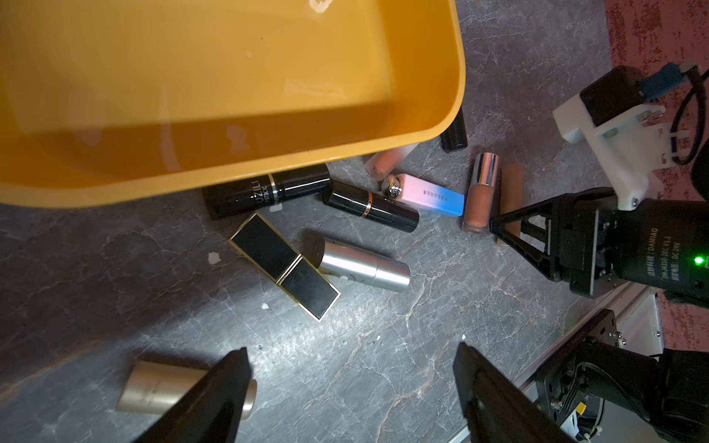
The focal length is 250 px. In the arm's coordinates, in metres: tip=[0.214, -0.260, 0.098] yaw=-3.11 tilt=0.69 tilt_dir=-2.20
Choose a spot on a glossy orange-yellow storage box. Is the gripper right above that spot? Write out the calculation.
Glossy orange-yellow storage box: at (156, 96)
Going straight down, the gripper lands at: (302, 312)
Error right in the image ~ -0.080 m
Error up in the image ~ 0.118 m
Image right, in the arm's axes = (cos(yaw), sin(yaw)) = (cos(-3.11), sin(-3.11)) = (-1.000, -0.032)
Image up, in the arm's axes = (-sin(yaw), cos(yaw)) = (0.032, -1.000)
Move = error right * image right + error up * image up = -0.080 * (-1.000, -0.032) + 0.118 * (0.032, -1.000) = (0.084, -0.115) m
Target = tip + move = (0.214, -0.260) + (0.084, -0.115) = (0.298, -0.375) m
Length of the move = sqrt(0.084**2 + (-0.115)**2) = 0.142 m
Lined up (within 0.02 m)? 0.142 >= 0.02, so no
